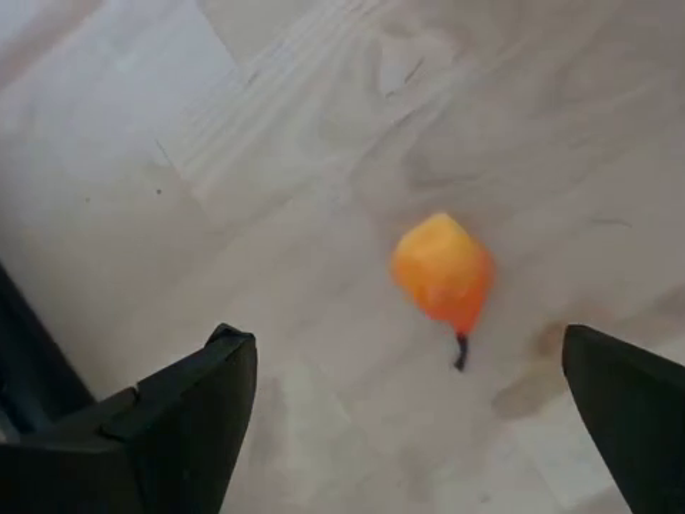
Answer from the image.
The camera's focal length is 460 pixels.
the short dark stem sideways distance from gripper (inches; positive means left)	-0.9
approach-axis distance from the jaw tips to the short dark stem (inches)	1.7
